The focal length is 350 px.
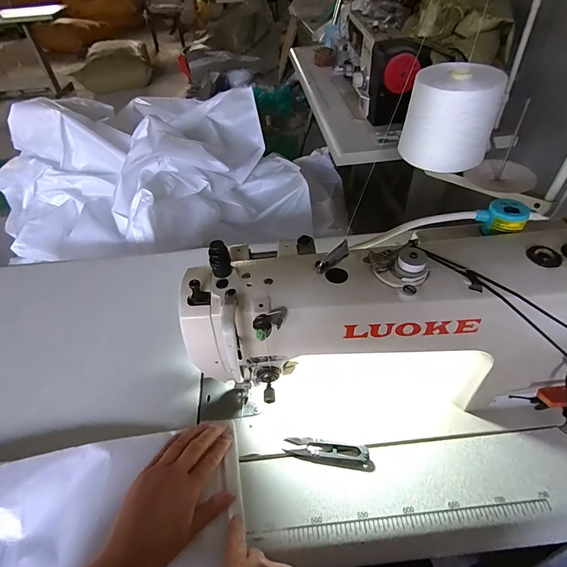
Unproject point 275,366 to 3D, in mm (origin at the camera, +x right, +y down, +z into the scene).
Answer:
(-8, 87, 366)

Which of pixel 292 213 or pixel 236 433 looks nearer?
pixel 236 433

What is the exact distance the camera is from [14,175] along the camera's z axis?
44.50 inches

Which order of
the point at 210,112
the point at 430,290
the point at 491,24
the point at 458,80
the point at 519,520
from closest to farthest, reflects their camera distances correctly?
the point at 430,290 < the point at 519,520 < the point at 458,80 < the point at 491,24 < the point at 210,112

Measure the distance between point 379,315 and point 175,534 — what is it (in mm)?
301

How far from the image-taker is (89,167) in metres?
1.073

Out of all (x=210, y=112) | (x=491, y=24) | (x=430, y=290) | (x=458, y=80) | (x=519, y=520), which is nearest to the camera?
(x=430, y=290)

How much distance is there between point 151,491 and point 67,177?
98.9cm

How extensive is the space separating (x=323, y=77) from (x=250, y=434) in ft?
5.399

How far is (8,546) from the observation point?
371mm

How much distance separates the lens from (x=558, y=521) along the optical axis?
0.379m

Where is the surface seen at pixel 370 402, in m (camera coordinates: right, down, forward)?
(0.118, 0.161, 0.471)

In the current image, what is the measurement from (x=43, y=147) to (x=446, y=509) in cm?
133.5

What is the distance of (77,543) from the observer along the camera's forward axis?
14.89 inches

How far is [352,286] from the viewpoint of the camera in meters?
0.320

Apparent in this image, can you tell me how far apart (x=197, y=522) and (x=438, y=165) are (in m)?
0.719

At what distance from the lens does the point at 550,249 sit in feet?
1.120

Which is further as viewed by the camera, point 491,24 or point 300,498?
point 491,24

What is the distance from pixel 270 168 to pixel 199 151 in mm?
396

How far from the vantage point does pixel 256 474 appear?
0.415 metres

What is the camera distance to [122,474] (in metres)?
0.416

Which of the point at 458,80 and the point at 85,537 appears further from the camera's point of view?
the point at 458,80

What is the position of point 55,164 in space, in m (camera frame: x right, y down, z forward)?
(-0.673, -0.350, 1.028)
